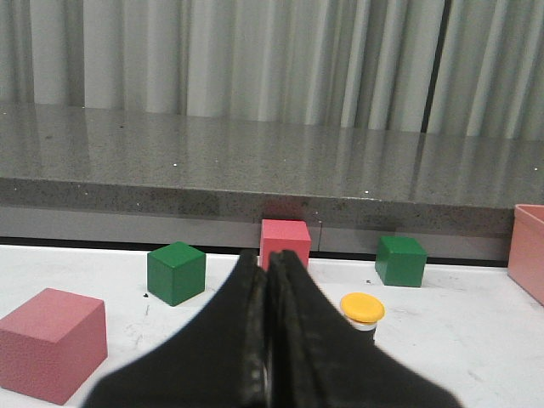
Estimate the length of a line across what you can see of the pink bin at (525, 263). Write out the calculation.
Physical size ≈ 11.3 cm
Opposite edges: (526, 205), (526, 289)
Size in pixels = 289 - 205 = 84 px
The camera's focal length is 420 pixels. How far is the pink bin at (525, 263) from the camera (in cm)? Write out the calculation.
Depth = focal length × physical size / size in pixels = 420 × 11.3 / 84 = 56.5 cm
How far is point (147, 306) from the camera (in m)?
0.459
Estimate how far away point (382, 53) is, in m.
1.143
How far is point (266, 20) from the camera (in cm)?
107.8
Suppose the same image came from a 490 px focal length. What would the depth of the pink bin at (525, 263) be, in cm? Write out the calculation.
Depth = focal length × physical size / size in pixels = 490 × 11.3 / 84 = 65.9 cm
